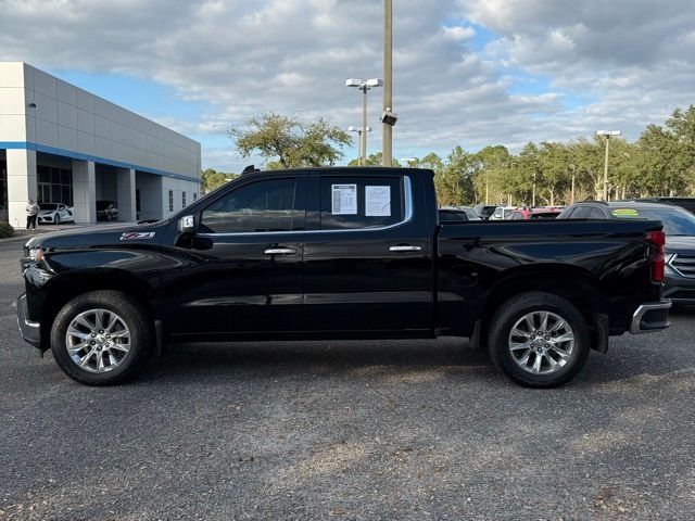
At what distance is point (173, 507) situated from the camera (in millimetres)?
3395

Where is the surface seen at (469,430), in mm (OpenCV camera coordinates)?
(882, 1227, 4516)

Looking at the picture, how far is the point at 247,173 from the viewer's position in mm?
5836

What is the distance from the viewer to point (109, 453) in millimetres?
4102

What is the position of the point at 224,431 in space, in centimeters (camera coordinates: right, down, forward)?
(-88, 123, 449)

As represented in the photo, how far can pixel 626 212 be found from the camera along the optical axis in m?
10.3

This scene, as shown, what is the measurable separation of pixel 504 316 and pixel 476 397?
754 millimetres

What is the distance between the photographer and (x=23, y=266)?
562cm

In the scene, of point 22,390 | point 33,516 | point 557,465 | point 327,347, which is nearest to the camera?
point 33,516

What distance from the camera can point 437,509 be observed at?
11.1ft

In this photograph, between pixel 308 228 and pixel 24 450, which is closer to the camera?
pixel 24 450

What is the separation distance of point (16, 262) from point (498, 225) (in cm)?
1534

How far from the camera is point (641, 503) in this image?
136 inches

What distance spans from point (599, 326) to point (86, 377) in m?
4.50

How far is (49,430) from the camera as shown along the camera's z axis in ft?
14.7

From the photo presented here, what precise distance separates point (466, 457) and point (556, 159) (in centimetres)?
6480

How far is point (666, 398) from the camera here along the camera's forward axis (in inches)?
206

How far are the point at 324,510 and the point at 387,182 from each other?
313 cm

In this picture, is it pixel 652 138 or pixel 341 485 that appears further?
pixel 652 138

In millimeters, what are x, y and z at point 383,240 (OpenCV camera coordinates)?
(317, -175, 5449)

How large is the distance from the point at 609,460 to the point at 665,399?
5.15 ft

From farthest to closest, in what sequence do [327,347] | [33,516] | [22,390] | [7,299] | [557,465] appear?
[7,299] → [327,347] → [22,390] → [557,465] → [33,516]

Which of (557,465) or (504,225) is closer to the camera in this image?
(557,465)
